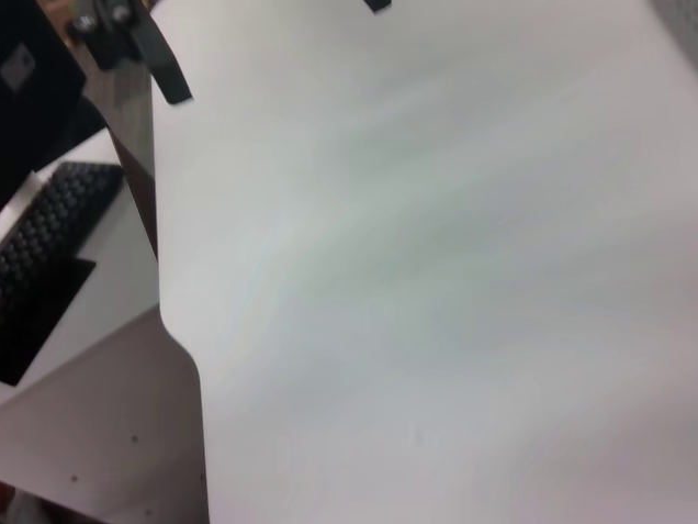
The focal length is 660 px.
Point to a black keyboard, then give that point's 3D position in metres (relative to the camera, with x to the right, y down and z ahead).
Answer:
(42, 257), at (-0.370, -0.005, 0.815)

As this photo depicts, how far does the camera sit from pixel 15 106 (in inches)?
30.97

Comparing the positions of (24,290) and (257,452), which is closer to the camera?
(257,452)

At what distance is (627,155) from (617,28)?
0.332 ft

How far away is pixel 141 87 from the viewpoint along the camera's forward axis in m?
2.06

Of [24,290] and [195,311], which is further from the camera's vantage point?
[24,290]

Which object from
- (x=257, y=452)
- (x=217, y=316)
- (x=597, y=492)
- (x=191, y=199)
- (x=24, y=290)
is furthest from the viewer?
(x=24, y=290)

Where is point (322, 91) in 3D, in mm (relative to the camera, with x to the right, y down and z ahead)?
(-19, -123, 484)

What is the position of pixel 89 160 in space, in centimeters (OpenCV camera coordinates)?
(-35.5, -13.8, 92.2)

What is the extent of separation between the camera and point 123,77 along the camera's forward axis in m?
2.13

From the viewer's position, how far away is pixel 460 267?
0.35 meters

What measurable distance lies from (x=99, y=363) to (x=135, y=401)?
0.08 metres

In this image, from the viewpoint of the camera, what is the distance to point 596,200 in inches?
13.52

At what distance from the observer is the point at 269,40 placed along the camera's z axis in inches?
21.58

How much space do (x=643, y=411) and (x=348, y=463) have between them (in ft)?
0.44

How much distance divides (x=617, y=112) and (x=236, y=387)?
0.853ft

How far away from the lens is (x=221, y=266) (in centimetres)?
42.8

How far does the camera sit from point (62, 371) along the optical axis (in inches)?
29.08
